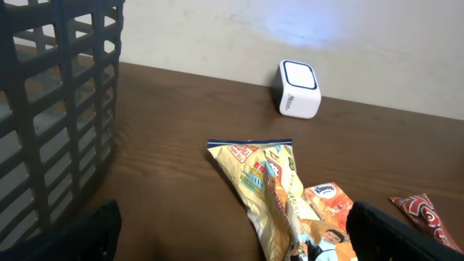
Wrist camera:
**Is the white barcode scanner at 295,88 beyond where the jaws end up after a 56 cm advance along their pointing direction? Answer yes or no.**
no

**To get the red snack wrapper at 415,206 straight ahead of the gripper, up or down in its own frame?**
down

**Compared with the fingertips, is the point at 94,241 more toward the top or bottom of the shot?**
bottom

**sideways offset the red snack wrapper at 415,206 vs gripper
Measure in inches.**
10.1 in right

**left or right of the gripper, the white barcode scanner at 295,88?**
right

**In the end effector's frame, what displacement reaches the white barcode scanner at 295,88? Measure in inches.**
5.1 in right, 2.5 in down and 16.3 in forward

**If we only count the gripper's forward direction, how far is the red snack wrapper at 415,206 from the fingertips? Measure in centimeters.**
18.0 cm

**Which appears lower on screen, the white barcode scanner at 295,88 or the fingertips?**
the fingertips

